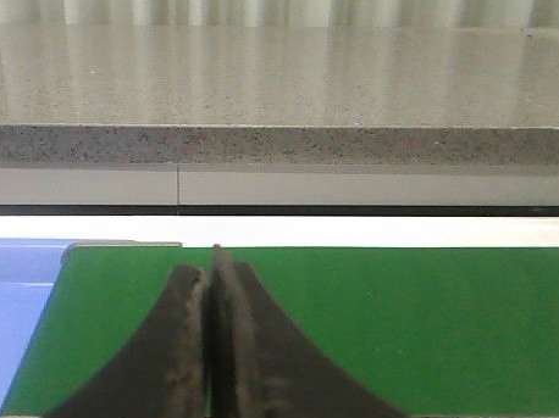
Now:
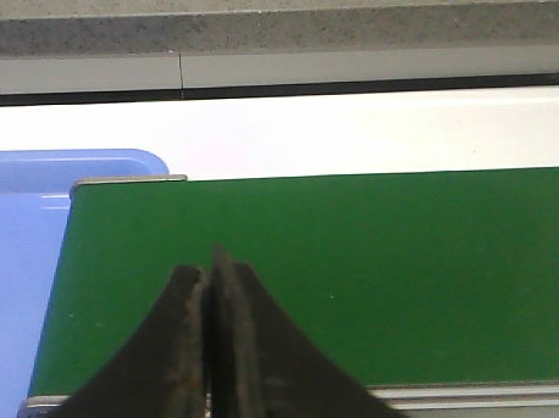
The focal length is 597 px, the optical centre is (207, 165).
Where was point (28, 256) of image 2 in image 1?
[7, 335]
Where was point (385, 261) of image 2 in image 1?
[385, 315]
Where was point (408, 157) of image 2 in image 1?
hidden
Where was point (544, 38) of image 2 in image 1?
[522, 165]
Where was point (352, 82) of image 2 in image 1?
[343, 204]
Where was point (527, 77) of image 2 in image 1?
[512, 204]
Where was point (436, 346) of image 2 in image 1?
[446, 387]
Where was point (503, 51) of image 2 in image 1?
[485, 176]
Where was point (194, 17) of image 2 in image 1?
[194, 130]
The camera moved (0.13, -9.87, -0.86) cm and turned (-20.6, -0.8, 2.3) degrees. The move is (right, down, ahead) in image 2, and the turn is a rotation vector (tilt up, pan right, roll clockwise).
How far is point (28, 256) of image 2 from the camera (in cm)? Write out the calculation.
In image 1: (7, 335)
Lens distortion: small
Without the rotation = (7, 335) rotated by (20.6, 0.8, -2.3) degrees = (26, 123)
Disparity in y = 123 - 256 = -133 px
Pixels from centre = 123 - 165 = -42 px
Depth = (focal length * move down - pixels from centre * move ahead) / disparity = (597 * (-9.87) - (-42) * (-0.86)) / (-133) = (-5892.39 - 36.12) / (-133) = -5928.51 / (-133) = 44.6 cm
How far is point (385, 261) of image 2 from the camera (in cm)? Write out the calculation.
In image 1: (385, 315)
Lens distortion: small
Without the rotation = (385, 315) rotated by (20.6, 0.8, -2.3) degrees = (392, 90)
Disparity in y = 90 - 261 = -171 px
Pixels from centre = 90 - 165 = -75 px
Depth = (focal length * move down - pixels from centre * move ahead) / disparity = (597 * (-9.87) - (-75) * (-0.86)) / (-171) = (-5892.39 - 64.5) / (-171) = -5956.89 / (-171) = 34.8 cm
